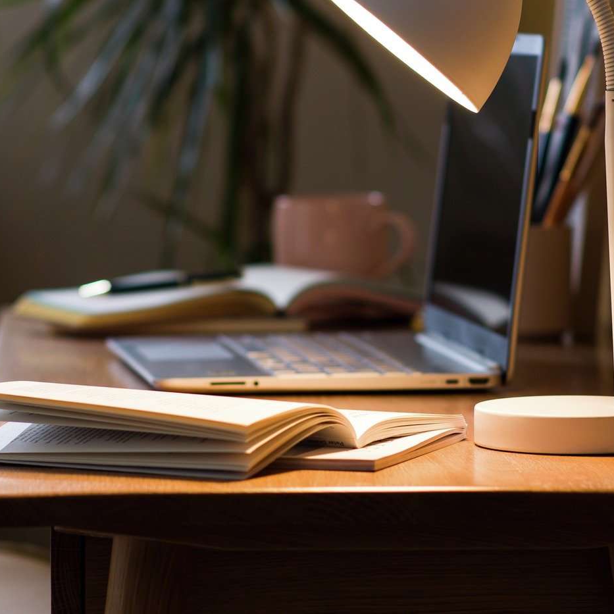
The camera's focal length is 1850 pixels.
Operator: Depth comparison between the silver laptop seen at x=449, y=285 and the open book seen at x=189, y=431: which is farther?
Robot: The silver laptop.
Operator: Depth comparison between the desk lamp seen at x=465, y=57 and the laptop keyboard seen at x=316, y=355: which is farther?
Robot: The laptop keyboard.
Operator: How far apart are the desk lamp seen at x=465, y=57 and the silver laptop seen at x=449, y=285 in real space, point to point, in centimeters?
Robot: 49.2 cm.
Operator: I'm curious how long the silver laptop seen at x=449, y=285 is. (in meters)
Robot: 0.324 m.
